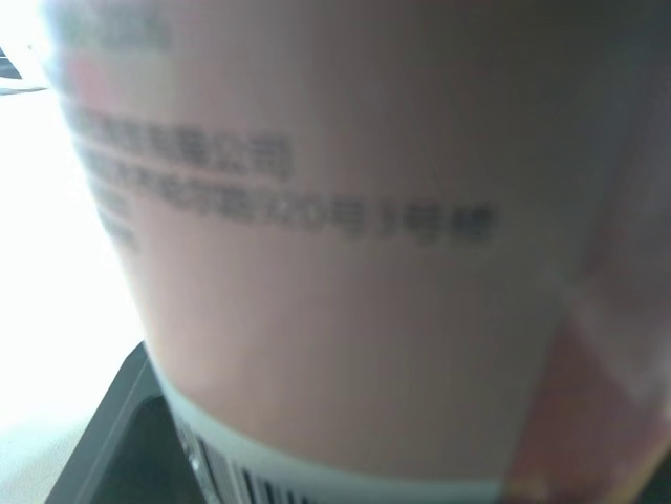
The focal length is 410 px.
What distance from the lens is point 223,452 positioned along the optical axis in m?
0.064

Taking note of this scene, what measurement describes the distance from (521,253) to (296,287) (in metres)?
0.023

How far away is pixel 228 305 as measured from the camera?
49mm

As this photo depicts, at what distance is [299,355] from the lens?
4.8 cm

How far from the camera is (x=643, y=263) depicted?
4.7cm

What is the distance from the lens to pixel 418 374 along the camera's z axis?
0.045m

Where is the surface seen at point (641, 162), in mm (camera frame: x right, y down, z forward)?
(29, -8, 39)

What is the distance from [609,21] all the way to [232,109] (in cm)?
3.3

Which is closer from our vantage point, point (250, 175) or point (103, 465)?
point (250, 175)

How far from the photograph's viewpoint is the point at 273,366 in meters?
0.051

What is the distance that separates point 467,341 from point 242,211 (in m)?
0.027

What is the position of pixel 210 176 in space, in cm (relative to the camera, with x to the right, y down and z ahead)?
(-1.3, -0.7, 4.2)

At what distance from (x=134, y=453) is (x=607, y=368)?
0.076m

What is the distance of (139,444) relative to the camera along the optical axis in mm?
69

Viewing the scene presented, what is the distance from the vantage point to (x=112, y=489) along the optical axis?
6.6 centimetres

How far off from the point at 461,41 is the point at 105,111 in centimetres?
3.4

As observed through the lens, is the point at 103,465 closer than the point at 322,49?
No

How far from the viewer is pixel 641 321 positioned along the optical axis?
5.5 centimetres

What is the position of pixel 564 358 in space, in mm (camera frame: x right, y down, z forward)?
(32, 15, 57)

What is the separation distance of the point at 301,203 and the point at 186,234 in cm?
1.5

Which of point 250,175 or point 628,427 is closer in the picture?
point 250,175
